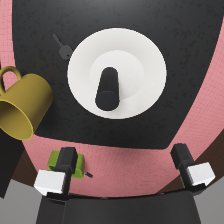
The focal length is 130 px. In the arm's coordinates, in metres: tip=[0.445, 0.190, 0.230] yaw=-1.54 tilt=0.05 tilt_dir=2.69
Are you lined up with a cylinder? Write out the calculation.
Cylinder: pixel (108, 90)
Going straight down, the gripper lands at: (120, 82)
Offset right in the picture ≈ -0.017 m
Offset up in the picture ≈ 0.030 m, after correcting for the viewing angle (in raw pixels, the point is below the landing spot)
Picture right, in the arm's axes = (cos(yaw), sin(yaw)) = (cos(-1.54), sin(-1.54)) = (0.031, -1.000)
Picture up, in the arm's axes = (-sin(yaw), cos(yaw)) = (1.000, 0.031)
Move = offset right × picture right + offset up × picture up = -0.017 × (0.031, -1.000) + 0.030 × (1.000, 0.031) = (0.029, 0.018) m
Goal = tip + move = (0.445, 0.190) + (0.029, 0.018) = (0.474, 0.208) m
Distance to move = √(0.029² + 0.018²) = 0.034 m
Lined up (within 0.02 m)? 0.034 ≥ 0.02, so no
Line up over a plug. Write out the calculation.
Plug: pixel (88, 174)
Going straight down, the gripper lands at: (120, 82)
Offset right in the picture ≈ -0.108 m
Offset up in the picture ≈ -0.351 m
Picture right, in the arm's axes = (cos(yaw), sin(yaw)) = (cos(-1.54), sin(-1.54)) = (0.031, -1.000)
Picture up, in the arm's axes = (-sin(yaw), cos(yaw)) = (1.000, 0.031)
Move = offset right × picture right + offset up × picture up = -0.108 × (0.031, -1.000) + (-0.351) × (1.000, 0.031) = (-0.354, 0.097) m
Goal = tip + move = (0.445, 0.190) + (-0.354, 0.097) = (0.091, 0.287) m
Distance to move = √((-0.354)² + 0.097²) = 0.367 m
Lined up before moving (within 0.02 m)? 0.367 ≥ 0.02, so no
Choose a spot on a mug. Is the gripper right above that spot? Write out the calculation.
Mug: pixel (25, 99)
Going straight down, the gripper lands at: (120, 82)
Offset right in the picture ≈ -0.146 m
Offset up in the picture ≈ 0.010 m, after correcting for the viewing angle (in raw pixels, the point is below the landing spot)
Picture right, in the arm's axes = (cos(yaw), sin(yaw)) = (cos(-1.54), sin(-1.54)) = (0.031, -1.000)
Picture up, in the arm's axes = (-sin(yaw), cos(yaw)) = (1.000, 0.031)
Move = offset right × picture right + offset up × picture up = -0.146 × (0.031, -1.000) + 0.010 × (1.000, 0.031) = (0.005, 0.146) m
Goal = tip + move = (0.445, 0.190) + (0.005, 0.146) = (0.450, 0.336) m
Distance to move = √(0.005² + 0.146²) = 0.146 m
Lined up (within 0.02 m)? 0.146 ≥ 0.02, so no
